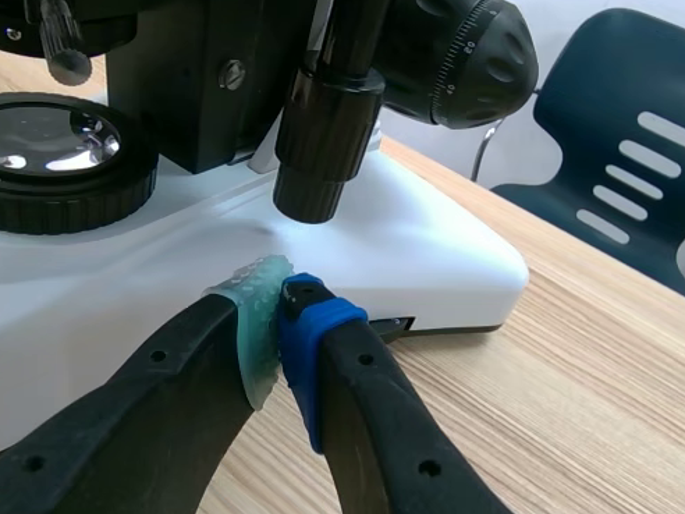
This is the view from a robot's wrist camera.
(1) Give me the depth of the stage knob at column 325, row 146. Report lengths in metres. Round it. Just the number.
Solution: 0.16
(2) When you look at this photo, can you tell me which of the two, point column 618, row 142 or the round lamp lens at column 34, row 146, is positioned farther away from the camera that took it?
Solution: point column 618, row 142
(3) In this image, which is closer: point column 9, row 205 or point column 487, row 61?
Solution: point column 9, row 205
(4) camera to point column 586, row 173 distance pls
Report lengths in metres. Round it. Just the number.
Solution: 1.07
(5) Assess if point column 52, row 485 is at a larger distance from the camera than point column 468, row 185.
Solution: no
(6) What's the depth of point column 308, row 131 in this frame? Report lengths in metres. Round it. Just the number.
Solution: 0.15
